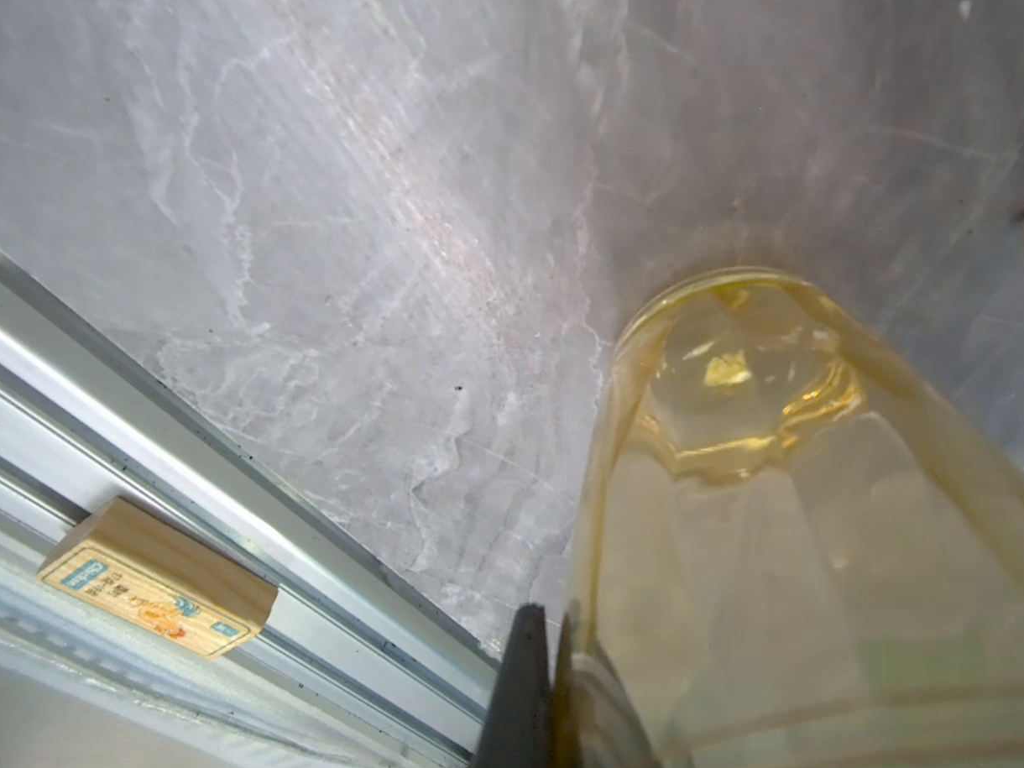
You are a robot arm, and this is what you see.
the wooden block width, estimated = 0.03 m
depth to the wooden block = 0.17 m
